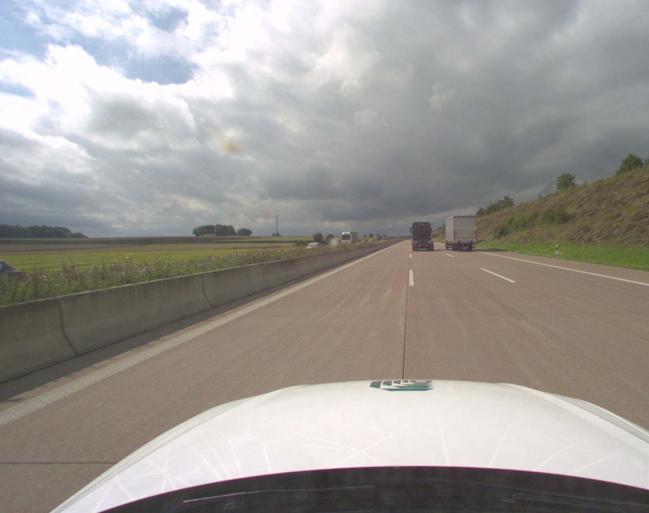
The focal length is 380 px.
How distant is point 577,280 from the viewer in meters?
11.6

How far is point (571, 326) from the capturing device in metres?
5.77

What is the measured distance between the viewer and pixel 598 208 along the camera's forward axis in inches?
1409

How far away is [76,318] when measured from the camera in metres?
6.18

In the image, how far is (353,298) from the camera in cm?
977

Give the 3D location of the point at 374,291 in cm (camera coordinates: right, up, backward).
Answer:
(151, -100, -1089)

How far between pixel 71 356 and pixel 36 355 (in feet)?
1.30

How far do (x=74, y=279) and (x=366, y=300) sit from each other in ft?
18.3

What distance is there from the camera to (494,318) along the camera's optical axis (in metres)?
6.63

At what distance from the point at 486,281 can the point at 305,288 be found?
6.09 meters

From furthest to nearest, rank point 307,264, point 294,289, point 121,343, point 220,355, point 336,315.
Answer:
1. point 307,264
2. point 294,289
3. point 336,315
4. point 121,343
5. point 220,355

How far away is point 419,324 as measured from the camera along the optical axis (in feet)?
21.4

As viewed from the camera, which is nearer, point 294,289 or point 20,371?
point 20,371

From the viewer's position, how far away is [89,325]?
20.7 ft

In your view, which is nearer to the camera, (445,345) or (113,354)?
(445,345)

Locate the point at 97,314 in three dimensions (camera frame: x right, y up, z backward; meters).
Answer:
(-3.29, -0.84, -6.52)

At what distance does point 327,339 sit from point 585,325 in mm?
4316

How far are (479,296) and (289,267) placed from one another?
318 inches

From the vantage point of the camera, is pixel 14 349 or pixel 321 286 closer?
pixel 14 349

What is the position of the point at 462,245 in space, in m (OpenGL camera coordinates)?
(15.04, 1.09, -39.14)

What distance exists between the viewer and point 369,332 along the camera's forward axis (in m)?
6.23

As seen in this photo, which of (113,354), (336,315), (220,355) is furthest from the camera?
(336,315)

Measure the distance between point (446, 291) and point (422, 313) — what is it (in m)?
3.31
